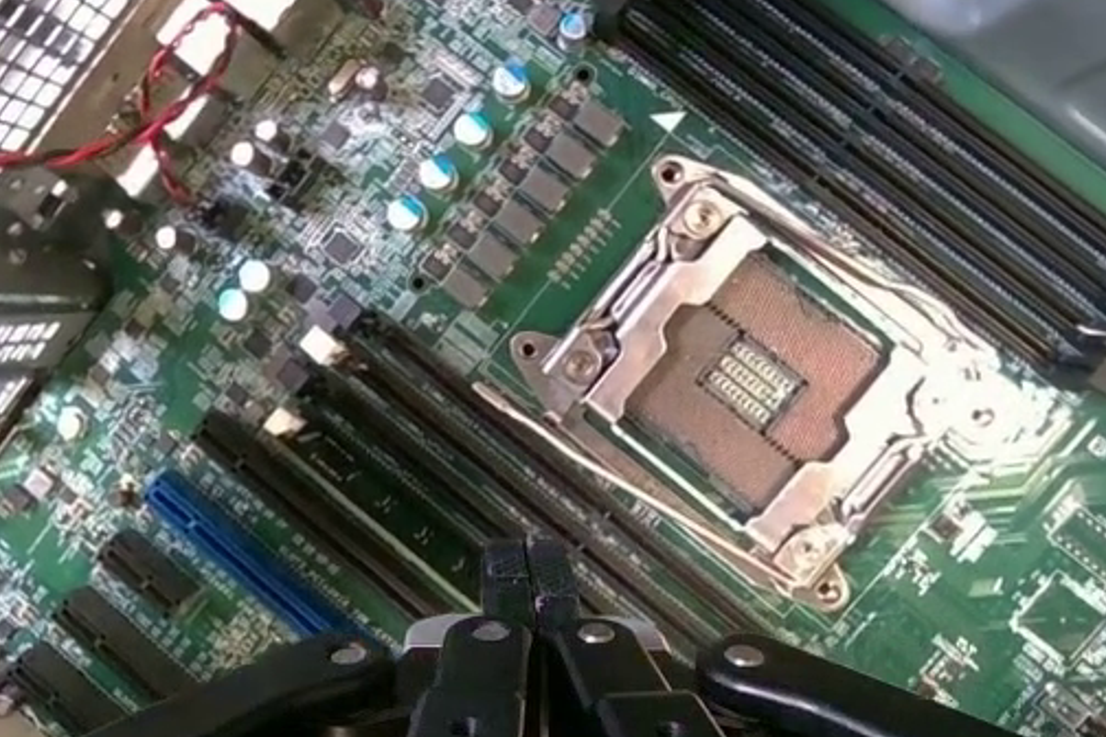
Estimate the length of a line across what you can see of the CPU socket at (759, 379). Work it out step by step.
True span ≈ 8.2 cm
Opposite edges: (617, 275), (899, 483)
Span in pixels = √((899 − 617)² + (483 − 275)²) = 350 px
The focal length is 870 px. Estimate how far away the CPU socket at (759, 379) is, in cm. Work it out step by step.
Distance = focal length × true span / span in pixels = 870 × 8.2 / 350 = 20.4 cm
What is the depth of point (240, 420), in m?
0.226
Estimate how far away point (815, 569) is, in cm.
20.4
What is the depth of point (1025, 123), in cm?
20.2
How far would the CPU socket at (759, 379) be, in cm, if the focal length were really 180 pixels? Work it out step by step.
Distance = focal length × true span / span in pixels = 180 × 8.2 / 350 = 4.2 cm
